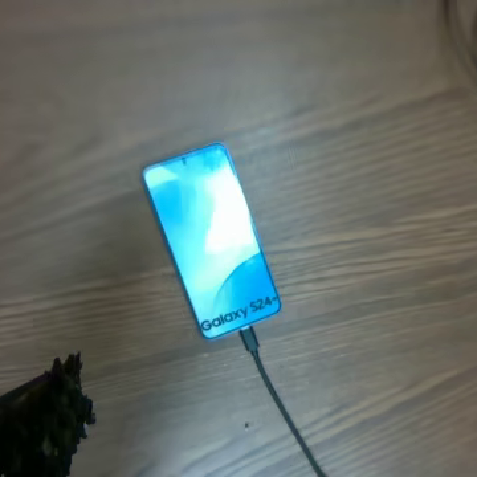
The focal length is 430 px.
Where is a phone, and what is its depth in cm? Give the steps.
Position in the image: (191, 183)
Edge pixels: (182, 155), (243, 326)
Span in pixels = sqrt((243 - 182)^2 + (326 - 155)^2) = 182 px
True span ≈ 15.8 cm
Depth = focal length * true span / span in pixels = 430 * 15.8 / 182 = 37.3 cm
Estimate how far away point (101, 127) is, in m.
0.36
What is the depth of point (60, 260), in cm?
35.6
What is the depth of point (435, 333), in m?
0.43
